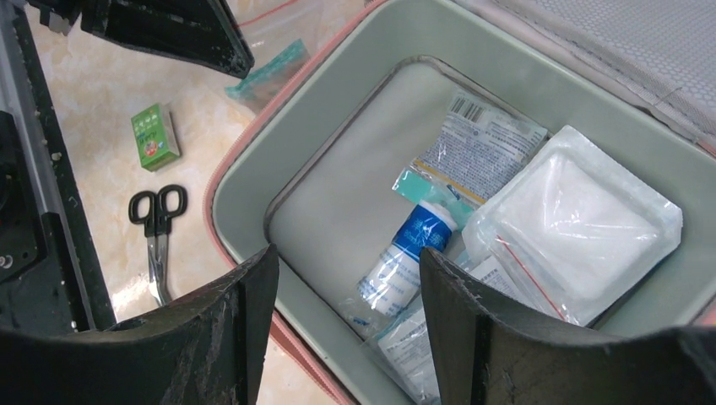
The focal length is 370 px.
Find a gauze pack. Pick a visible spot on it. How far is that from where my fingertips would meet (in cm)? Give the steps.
Where the fingertips would meet: at (348, 255), depth ≈ 14.9 cm
Gauze pack: at (574, 219), depth ≈ 22.4 cm
Forward = object depth - fingertip depth = 22.4 - 14.9 = 7.5 cm
Right of the fingertips ≈ 13.8 cm
Down from the fingertips ≈ -1.1 cm
Distance = sqrt(forward^2 + right^2 + down^2) = sqrt(7.5^2 + 13.8^2 + (-1.1)^2) = 15.7 cm
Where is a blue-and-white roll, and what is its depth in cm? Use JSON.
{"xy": [405, 253], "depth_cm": 24.5}
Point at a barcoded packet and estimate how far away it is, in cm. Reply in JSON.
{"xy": [481, 143], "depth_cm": 26.4}
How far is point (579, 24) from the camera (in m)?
0.21
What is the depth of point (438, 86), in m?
0.30
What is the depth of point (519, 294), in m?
0.23
